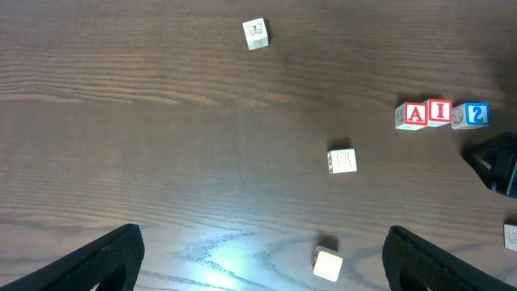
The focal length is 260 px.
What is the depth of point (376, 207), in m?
0.360
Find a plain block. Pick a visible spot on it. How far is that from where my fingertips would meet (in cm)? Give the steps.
Where the fingertips would meet: pixel (257, 238), depth ≈ 9.5 cm
Plain block: pixel (327, 261), depth ≈ 32.8 cm
Ahead = object depth − fingertip depth = 32.8 − 9.5 = 23.3 cm
Right of the fingertips ≈ 8.5 cm
Down from the fingertips ≈ 11.1 cm
Total distance = √(ahead² + right² + down²) = √(23.3² + 8.5² + 11.1²) = 27.2 cm
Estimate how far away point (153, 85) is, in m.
0.406
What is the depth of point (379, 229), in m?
0.356
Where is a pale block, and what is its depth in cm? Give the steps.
Pixel: (342, 157)
Edges: (328, 162), (356, 159)
Size in pixels = √((356 − 328)² + (162 − 159)²) = 28 px
Real size ≈ 3.6 cm
Distance from the camera = focal length × real size ÷ size in pixels = 260 × 3.6 ÷ 28 = 33.4 cm
